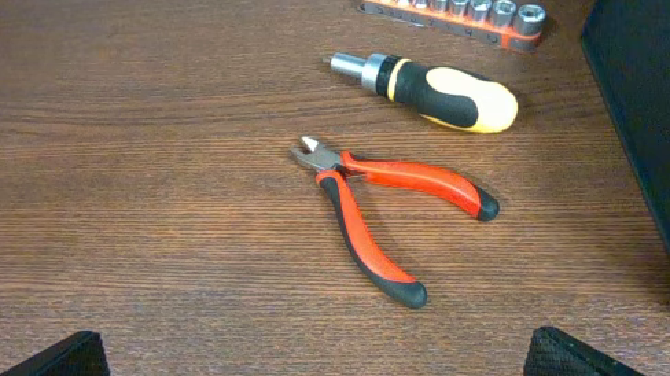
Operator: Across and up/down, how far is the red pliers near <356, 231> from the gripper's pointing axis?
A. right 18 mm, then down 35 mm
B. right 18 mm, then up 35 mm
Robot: A
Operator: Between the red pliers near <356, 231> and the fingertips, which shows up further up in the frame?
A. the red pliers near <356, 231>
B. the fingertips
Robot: A
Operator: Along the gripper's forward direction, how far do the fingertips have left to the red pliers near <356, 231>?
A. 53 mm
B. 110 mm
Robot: B
